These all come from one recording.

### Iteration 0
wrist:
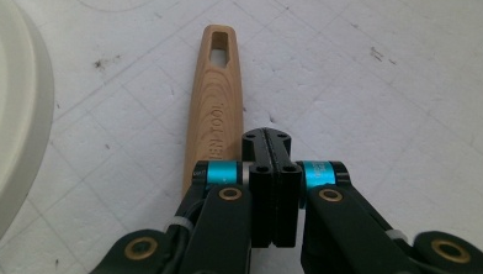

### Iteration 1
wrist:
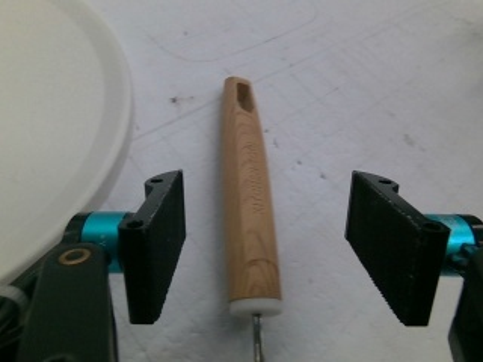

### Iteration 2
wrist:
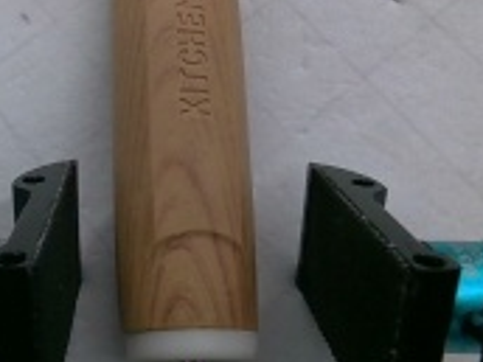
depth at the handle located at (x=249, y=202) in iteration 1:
14.1 cm.
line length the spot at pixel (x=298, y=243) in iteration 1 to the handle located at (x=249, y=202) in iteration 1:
3.3 cm.
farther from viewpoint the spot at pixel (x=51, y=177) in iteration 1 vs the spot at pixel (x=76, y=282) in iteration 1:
The spot at pixel (x=51, y=177) in iteration 1.
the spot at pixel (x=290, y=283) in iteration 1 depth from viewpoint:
14.2 cm.
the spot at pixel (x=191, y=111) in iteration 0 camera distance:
11.5 cm.
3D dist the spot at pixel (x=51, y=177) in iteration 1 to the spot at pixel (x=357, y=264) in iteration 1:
13.9 cm.
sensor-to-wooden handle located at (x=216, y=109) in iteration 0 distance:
11.1 cm.
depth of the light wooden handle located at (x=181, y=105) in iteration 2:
8.6 cm.
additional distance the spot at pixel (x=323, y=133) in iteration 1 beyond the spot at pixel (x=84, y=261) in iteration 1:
13.0 cm.
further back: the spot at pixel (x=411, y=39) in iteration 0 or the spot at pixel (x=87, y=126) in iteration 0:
The spot at pixel (x=411, y=39) in iteration 0.
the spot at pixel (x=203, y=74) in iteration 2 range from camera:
8.8 cm.
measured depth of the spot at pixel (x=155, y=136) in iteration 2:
8.4 cm.
